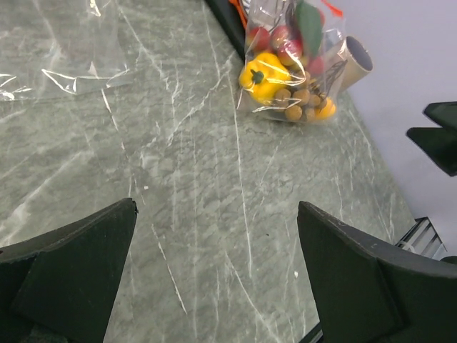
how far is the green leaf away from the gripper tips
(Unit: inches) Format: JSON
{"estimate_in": 15.8}
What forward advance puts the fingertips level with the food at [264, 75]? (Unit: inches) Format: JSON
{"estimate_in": 12.4}
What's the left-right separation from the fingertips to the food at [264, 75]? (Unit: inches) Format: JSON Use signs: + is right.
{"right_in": 2.3}
